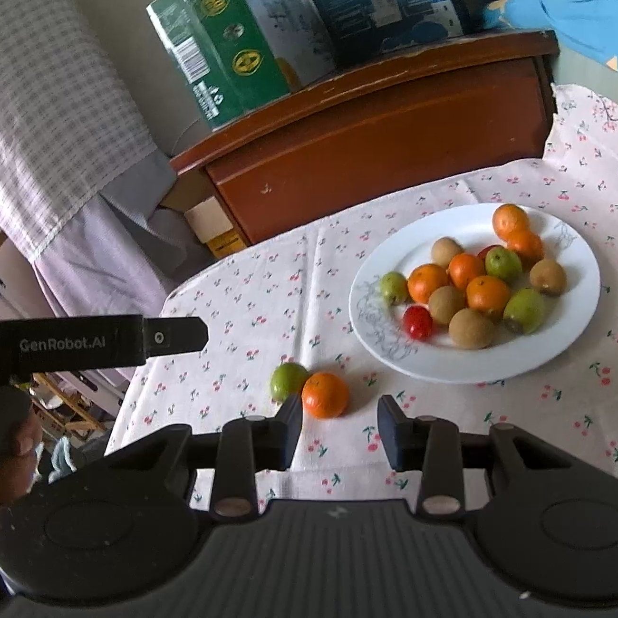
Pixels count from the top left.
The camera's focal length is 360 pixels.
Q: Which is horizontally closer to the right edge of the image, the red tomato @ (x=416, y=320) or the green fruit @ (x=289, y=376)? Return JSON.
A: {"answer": "the red tomato"}
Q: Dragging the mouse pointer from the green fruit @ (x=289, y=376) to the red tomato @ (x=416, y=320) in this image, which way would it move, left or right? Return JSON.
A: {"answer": "right"}
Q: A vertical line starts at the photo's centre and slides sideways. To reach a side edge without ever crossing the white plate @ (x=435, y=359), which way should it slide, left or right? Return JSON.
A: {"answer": "left"}
